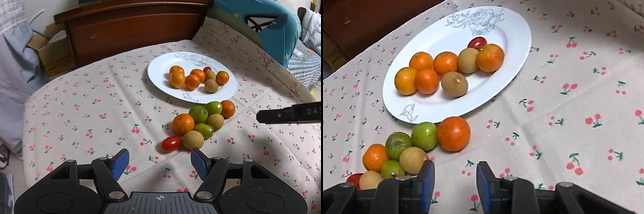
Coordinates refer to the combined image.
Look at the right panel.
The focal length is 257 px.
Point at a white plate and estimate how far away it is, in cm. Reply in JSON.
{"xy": [512, 37], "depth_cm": 29.0}
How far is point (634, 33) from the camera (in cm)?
20.5
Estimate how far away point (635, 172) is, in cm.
14.5
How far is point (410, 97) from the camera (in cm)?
31.2
